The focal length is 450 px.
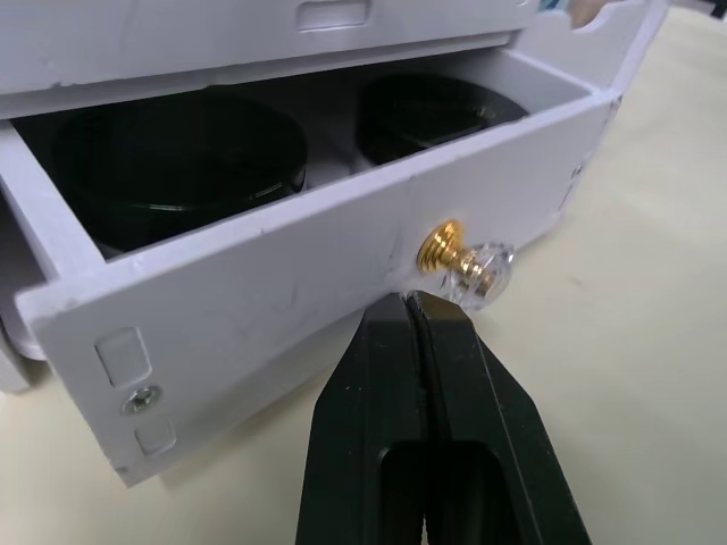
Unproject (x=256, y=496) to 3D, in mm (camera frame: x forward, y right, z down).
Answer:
(88, -22, 45)

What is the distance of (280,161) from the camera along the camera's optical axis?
0.318 ft

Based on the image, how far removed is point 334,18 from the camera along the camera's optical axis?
92 millimetres

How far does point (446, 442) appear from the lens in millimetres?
58

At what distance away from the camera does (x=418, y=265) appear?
95mm

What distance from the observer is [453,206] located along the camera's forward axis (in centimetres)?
9.1

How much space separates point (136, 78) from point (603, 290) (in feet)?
0.483

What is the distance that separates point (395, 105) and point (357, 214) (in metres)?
0.065

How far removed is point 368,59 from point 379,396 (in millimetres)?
79

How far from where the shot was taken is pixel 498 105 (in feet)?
0.440

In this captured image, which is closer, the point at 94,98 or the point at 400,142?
the point at 94,98

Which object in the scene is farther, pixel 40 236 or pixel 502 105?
pixel 502 105

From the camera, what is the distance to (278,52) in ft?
0.290

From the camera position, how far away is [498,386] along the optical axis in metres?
0.065

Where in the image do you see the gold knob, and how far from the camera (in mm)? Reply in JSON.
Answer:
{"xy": [466, 259], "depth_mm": 92}

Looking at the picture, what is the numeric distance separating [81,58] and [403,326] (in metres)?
0.068

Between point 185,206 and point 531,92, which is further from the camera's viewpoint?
point 531,92

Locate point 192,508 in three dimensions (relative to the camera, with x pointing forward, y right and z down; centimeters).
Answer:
(8.5, -3.3, 4.6)
